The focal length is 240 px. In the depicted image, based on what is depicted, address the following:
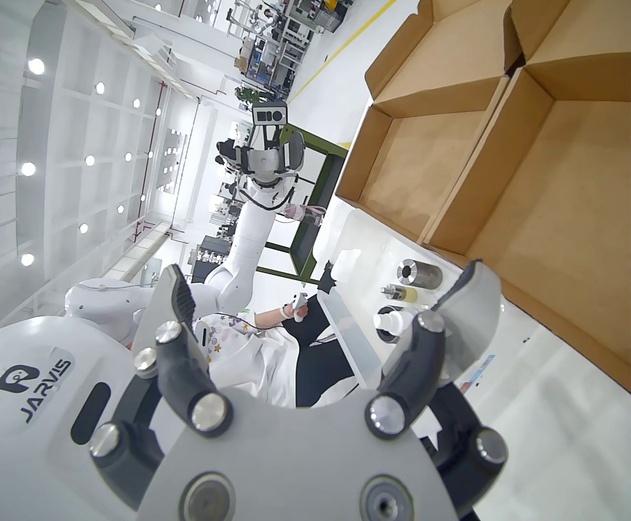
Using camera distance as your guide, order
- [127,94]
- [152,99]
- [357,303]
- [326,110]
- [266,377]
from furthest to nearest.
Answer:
[152,99], [127,94], [326,110], [266,377], [357,303]

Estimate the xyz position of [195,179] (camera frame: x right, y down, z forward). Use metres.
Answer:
(-2.871, -1.830, 5.980)

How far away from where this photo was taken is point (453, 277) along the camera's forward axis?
319mm

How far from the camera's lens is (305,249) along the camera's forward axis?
125.8cm

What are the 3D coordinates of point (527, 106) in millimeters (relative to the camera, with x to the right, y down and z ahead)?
(242, -158, 232)

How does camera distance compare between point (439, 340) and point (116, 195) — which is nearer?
point (439, 340)

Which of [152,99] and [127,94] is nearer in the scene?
[127,94]

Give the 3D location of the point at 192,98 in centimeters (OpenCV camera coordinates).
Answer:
(-274.5, -367.7, 549.3)

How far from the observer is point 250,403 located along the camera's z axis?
0.196 feet

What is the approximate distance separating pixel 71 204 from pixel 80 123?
4.103ft

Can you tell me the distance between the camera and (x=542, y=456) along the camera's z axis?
0.601ft

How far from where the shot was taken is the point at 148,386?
73 mm

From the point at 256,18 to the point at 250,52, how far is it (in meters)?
0.672

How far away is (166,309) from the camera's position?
0.094 meters

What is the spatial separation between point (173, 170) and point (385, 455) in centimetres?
699.7

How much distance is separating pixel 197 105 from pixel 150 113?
108.3 centimetres

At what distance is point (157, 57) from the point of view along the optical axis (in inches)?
151.76

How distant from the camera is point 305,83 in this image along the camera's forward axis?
4.488 m

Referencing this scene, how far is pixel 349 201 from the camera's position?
0.541 m

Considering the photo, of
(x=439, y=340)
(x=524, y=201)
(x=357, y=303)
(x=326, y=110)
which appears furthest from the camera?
(x=326, y=110)

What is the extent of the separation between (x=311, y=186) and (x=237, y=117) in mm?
5810

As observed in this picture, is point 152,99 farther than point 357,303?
Yes

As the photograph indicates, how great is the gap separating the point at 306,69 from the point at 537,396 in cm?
589.2
